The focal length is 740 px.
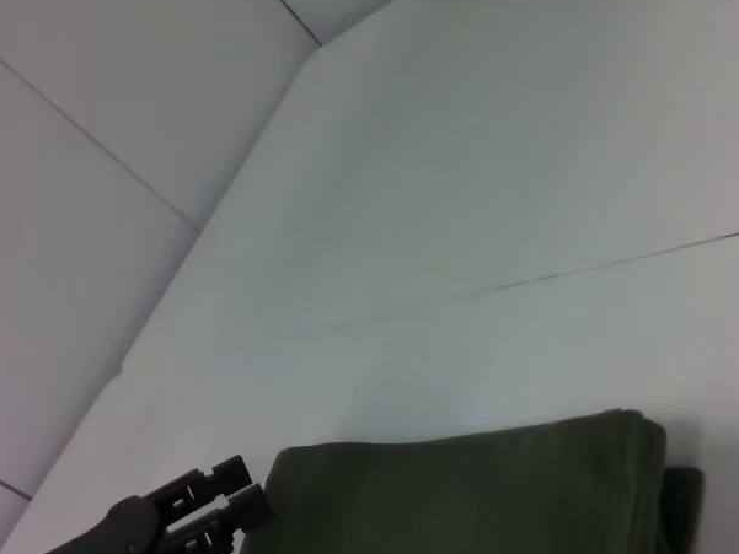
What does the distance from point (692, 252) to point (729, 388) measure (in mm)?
87

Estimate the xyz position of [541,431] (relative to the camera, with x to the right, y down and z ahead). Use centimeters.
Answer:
(7.8, 7.0, 33.6)

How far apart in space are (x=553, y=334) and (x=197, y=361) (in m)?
0.416

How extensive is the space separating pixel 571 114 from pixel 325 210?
0.922ft

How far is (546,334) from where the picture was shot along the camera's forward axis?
412 mm

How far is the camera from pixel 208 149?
1.017 metres

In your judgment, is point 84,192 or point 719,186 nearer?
point 719,186

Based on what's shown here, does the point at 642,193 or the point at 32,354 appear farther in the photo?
the point at 32,354

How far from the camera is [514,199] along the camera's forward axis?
52.1 centimetres

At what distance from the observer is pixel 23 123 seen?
0.853 m

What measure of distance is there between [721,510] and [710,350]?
0.252 ft

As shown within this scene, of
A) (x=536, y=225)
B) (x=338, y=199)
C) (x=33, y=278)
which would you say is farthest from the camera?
(x=33, y=278)

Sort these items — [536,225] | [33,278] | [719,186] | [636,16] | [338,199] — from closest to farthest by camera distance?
[719,186] → [536,225] → [636,16] → [338,199] → [33,278]

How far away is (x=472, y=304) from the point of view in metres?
0.476

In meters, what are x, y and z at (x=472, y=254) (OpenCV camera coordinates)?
(0.071, -0.015, 0.512)

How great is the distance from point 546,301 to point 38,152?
663 mm

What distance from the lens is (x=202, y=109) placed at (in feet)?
3.335

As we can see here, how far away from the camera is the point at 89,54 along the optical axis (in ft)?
3.001

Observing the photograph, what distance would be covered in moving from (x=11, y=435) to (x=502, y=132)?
0.604m

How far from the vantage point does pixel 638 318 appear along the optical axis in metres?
0.375

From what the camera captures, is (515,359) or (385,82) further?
(385,82)

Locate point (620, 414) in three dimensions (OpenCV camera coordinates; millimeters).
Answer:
(103, 57, 307)

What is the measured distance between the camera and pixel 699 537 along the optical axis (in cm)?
28.5
